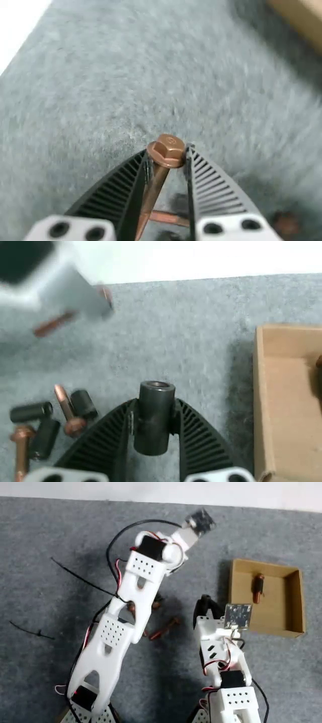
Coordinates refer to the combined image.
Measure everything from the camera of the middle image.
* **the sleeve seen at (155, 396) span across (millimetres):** 17
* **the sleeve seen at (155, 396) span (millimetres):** 40
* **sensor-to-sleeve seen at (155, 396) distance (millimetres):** 116
